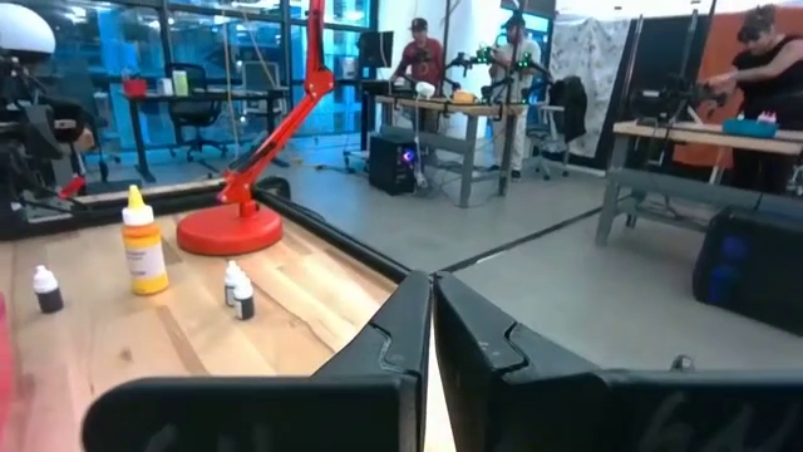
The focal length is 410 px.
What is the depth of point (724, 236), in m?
2.007
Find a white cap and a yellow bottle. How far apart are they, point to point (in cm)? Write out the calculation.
White cap: at (45, 284), depth ≈ 40.1 cm
Yellow bottle: at (141, 227), depth ≈ 42.9 cm
Gap across the image ≈ 9.6 cm
Depth gap = 42.9 - 40.1 = 2.8 cm
Total distance = sqrt(gap across the image^2 + depth gap^2) = sqrt(9.6^2 + 2.8^2) = 10.0 cm
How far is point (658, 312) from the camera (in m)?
1.933
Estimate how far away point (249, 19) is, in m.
3.539
